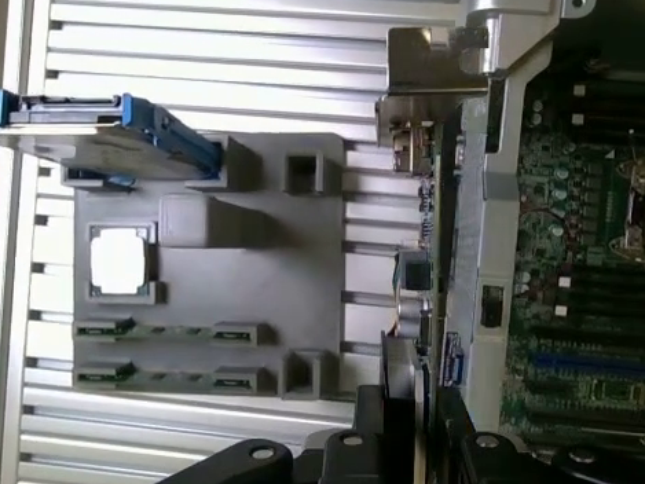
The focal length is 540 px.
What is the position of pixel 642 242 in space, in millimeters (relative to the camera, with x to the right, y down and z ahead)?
(231, 0, 371)

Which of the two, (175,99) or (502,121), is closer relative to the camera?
(502,121)

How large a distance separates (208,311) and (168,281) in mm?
40

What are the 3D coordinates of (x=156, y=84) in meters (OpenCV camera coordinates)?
(-0.135, -0.128, 0.456)

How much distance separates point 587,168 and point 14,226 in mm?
460

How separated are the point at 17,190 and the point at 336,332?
0.29 m

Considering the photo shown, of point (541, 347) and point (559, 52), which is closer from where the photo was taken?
point (559, 52)

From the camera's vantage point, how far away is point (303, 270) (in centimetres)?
42.6

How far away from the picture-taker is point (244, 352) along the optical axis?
42.8cm

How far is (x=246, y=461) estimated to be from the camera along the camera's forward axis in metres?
0.10

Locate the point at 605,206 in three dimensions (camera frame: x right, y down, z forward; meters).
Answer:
(0.205, -0.026, 0.377)

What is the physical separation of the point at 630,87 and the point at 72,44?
1.445ft

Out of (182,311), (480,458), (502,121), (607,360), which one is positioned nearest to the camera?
(480,458)

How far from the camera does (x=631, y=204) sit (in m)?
0.37

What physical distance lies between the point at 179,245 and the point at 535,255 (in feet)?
0.81

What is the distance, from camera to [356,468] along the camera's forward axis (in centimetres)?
9.9

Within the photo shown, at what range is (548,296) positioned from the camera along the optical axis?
1.246 feet

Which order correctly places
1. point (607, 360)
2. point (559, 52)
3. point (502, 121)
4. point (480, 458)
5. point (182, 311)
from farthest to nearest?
point (182, 311)
point (607, 360)
point (559, 52)
point (502, 121)
point (480, 458)

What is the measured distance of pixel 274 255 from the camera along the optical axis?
428 millimetres

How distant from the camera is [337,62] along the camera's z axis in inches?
17.09

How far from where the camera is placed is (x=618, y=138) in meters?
0.38

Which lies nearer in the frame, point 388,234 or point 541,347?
point 541,347

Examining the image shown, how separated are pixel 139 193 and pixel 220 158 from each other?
0.09 m
